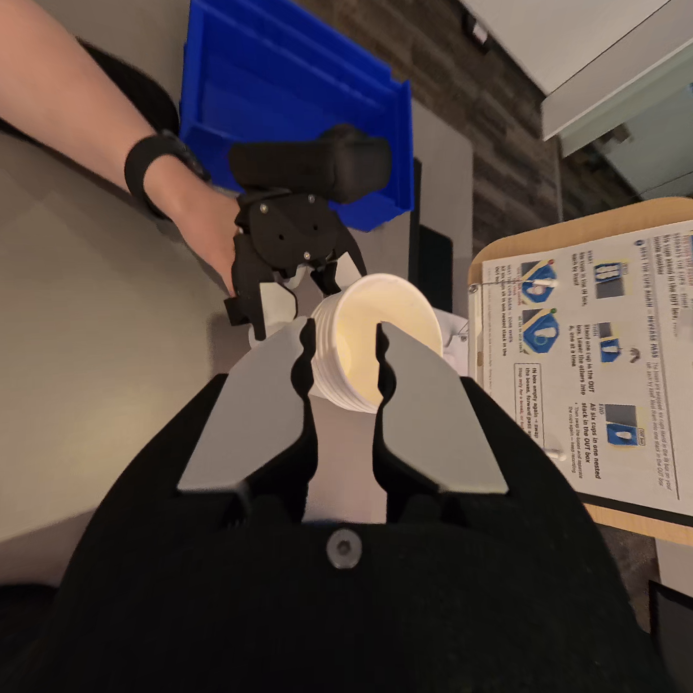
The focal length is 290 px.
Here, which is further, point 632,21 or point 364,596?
point 632,21

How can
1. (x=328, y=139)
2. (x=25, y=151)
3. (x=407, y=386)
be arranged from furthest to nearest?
(x=25, y=151)
(x=328, y=139)
(x=407, y=386)

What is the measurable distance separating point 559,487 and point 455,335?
52.6 cm

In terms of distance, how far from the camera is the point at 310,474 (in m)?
0.07

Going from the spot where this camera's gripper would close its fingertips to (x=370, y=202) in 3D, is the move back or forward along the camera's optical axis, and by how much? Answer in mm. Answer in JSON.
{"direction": "forward", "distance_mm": 256}

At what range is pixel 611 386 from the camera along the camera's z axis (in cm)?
30.6

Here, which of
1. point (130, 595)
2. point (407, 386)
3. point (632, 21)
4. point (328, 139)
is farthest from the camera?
point (632, 21)

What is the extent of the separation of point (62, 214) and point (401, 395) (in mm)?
406

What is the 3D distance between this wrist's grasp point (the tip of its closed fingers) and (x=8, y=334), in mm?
339

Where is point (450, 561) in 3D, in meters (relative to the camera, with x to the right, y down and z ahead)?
(0.017, 0.035, 0.047)

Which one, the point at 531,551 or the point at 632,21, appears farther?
the point at 632,21

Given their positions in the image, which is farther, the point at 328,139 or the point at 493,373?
the point at 493,373

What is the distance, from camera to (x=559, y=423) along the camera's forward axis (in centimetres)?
32.9

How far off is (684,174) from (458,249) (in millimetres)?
4859

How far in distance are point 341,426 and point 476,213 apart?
199.5 centimetres

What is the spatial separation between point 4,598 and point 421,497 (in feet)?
1.28

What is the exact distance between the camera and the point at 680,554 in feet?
8.28

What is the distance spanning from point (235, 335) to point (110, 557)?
0.34 m

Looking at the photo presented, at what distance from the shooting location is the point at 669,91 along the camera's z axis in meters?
2.20

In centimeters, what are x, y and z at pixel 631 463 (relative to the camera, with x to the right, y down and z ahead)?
(28.2, 11.6, 28.7)

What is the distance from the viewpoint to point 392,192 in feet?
1.48

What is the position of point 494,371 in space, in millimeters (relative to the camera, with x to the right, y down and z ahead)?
(191, 33, 375)

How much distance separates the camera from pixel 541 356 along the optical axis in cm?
35.0

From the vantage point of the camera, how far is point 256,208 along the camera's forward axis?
7.56 inches

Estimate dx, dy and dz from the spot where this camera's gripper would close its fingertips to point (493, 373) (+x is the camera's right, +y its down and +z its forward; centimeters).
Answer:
(19.1, 4.5, 23.2)

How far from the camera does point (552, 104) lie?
2581mm

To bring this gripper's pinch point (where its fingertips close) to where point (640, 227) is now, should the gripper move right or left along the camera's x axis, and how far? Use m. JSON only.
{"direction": "right", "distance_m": 0.320}
